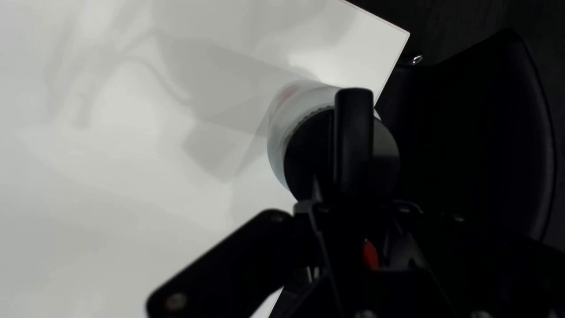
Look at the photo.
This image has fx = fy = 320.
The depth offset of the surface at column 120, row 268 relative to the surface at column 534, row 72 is 122 millimeters.
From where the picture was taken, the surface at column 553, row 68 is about 1240 millimeters away.
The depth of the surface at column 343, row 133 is 147 millimeters.
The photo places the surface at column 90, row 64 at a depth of 409 millimeters.
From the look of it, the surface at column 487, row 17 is 1177 millimeters from the camera.
